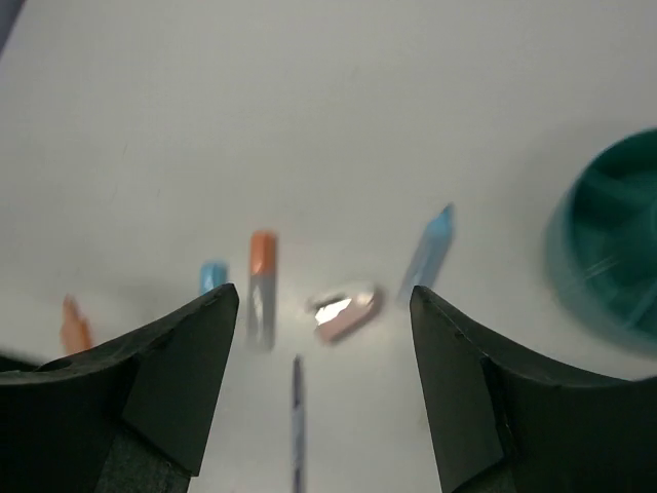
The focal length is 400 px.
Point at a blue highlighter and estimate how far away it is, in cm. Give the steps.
Position in the image: (428, 252)
Opposite edges: (416, 249), (443, 260)
Span in pixels = sqrt((443 - 416)^2 + (260 - 249)^2) = 29 px
Physical span: about 2.7 cm
Depth = focal length * physical span / span in pixels = 400 * 2.7 / 29 = 37.2 cm
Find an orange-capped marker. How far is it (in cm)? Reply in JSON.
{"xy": [262, 289], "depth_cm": 39.5}
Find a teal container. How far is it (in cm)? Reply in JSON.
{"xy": [611, 248], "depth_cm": 28.3}
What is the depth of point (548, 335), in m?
0.332
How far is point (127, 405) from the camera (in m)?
0.074
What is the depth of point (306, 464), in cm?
35.4
